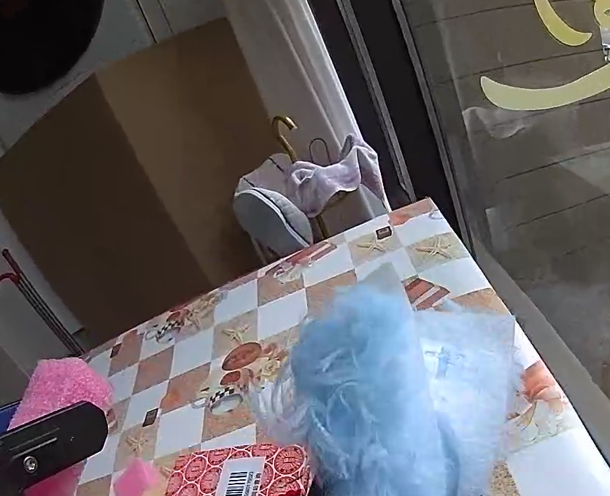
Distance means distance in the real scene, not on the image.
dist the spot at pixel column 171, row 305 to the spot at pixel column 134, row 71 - 682 millimeters
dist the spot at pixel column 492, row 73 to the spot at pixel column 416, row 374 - 511 millimeters
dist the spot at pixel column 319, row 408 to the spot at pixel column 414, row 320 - 32 millimeters
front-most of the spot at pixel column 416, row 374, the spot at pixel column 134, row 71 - the spot at pixel column 416, row 374
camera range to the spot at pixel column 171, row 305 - 1315 millimeters
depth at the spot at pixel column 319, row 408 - 97 millimeters
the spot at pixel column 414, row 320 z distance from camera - 107 millimeters
